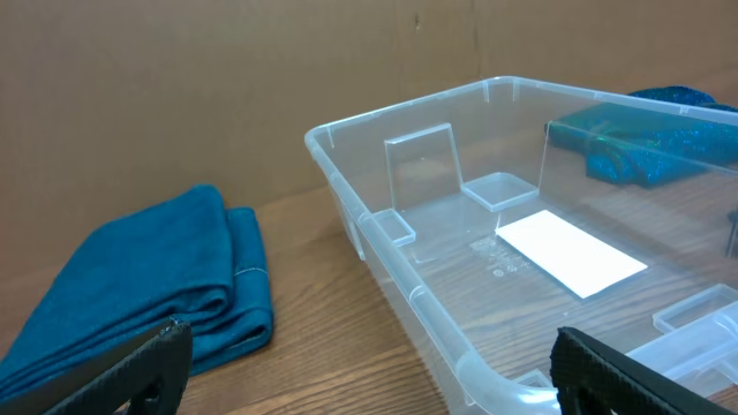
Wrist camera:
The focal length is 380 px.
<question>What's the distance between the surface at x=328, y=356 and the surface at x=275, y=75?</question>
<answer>about 401 mm</answer>
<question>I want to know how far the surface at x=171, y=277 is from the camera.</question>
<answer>about 360 mm</answer>
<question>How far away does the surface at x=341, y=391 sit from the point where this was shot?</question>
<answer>about 281 mm</answer>
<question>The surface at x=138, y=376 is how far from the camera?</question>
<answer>about 76 mm</answer>
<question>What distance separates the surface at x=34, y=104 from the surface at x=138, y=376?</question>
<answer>about 576 mm</answer>
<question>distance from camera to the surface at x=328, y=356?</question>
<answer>about 311 mm</answer>
